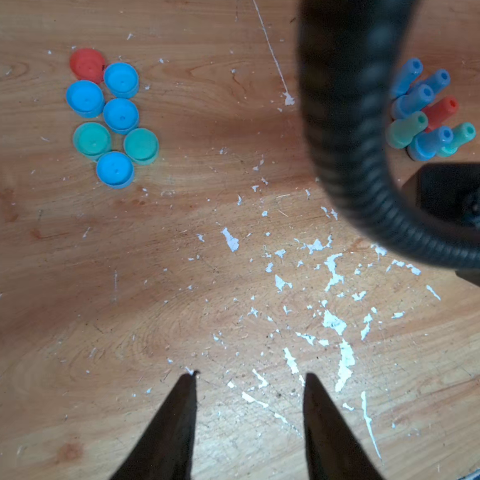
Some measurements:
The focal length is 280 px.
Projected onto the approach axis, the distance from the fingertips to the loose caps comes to 7 in.
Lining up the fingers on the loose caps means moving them 4 in to the left and 2 in up.
